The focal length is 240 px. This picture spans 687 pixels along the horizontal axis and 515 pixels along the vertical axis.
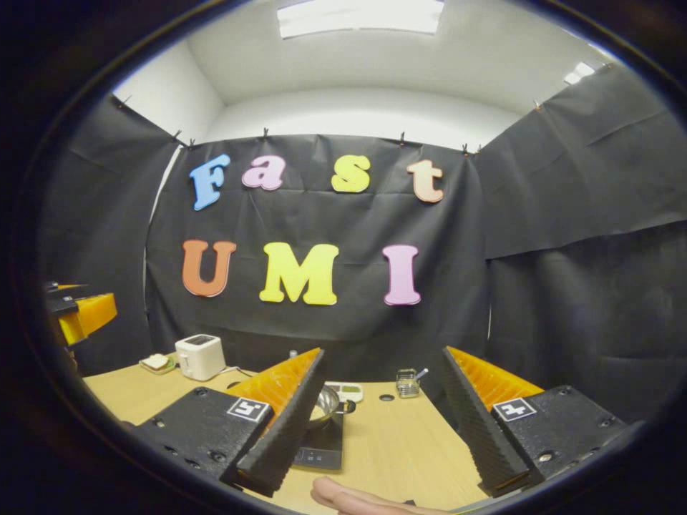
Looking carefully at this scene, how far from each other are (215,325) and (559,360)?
1.477 meters

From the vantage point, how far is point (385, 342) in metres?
0.961

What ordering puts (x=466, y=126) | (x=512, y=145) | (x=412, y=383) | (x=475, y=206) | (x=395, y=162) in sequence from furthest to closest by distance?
1. (x=466, y=126)
2. (x=395, y=162)
3. (x=475, y=206)
4. (x=512, y=145)
5. (x=412, y=383)

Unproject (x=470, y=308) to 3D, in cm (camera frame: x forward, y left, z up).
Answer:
(93.8, -59.0, -27.6)

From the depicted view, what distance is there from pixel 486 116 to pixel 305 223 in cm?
218.2

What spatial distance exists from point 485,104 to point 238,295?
3.160 meters

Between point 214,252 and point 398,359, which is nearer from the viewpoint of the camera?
point 398,359

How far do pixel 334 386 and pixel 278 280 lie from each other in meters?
0.589

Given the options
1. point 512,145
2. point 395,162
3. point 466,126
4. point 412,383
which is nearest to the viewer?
point 412,383

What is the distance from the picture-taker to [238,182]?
116.9cm

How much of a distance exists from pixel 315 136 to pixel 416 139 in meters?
0.650

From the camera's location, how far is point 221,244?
3.513 feet

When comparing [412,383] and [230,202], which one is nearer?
[412,383]

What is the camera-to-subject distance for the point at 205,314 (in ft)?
3.241

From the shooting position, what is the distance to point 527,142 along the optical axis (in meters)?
0.658

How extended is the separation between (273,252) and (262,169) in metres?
0.566

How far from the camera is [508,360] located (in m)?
0.697

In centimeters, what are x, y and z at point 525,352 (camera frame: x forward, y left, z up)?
(61.3, -69.4, -43.2)

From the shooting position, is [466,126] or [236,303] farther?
[466,126]

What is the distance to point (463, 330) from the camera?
3.027ft

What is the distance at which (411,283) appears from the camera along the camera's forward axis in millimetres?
1002

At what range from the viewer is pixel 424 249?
103.4 centimetres

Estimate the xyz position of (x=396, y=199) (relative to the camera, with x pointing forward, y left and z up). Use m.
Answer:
(1.130, -0.267, 0.344)
